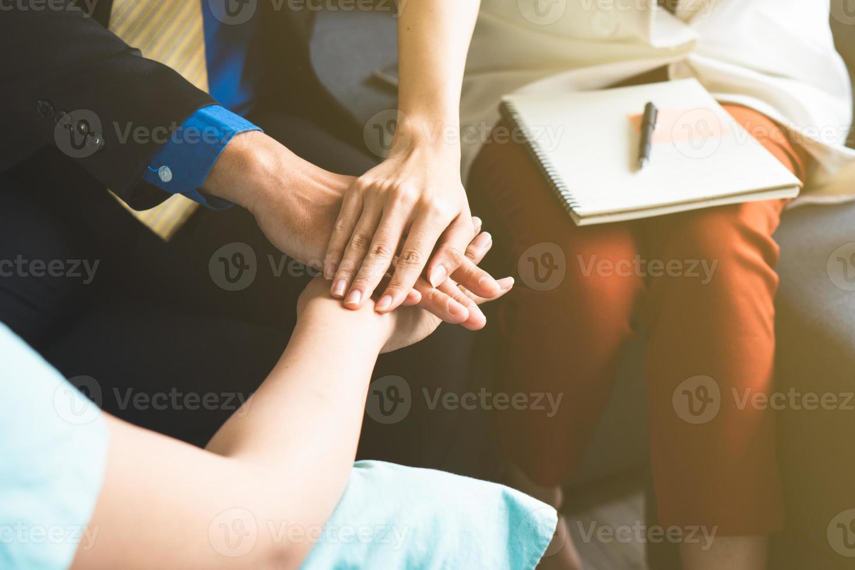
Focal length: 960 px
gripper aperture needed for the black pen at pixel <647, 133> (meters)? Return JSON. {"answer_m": 0.010}
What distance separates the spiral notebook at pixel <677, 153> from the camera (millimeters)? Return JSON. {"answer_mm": 876}
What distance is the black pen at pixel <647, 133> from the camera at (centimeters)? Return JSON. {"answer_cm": 88.2}
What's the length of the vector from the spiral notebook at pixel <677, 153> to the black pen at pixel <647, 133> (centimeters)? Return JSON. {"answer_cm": 3.3}
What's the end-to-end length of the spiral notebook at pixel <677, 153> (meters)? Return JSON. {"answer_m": 0.280}
